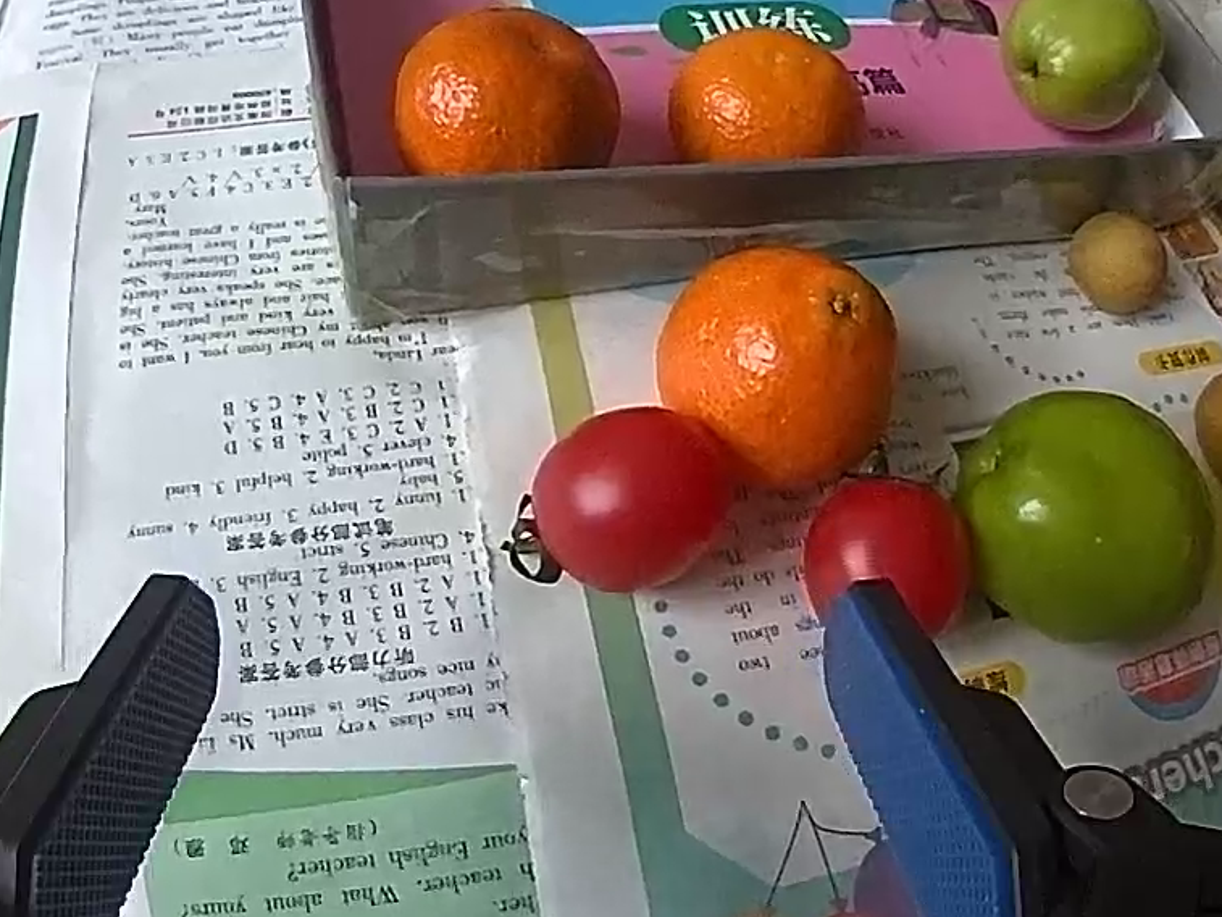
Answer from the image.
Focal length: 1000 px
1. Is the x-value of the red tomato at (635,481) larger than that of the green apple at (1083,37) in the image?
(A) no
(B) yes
A
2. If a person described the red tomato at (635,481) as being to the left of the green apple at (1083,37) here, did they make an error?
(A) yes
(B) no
B
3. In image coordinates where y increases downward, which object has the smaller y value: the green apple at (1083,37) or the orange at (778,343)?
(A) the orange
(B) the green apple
B
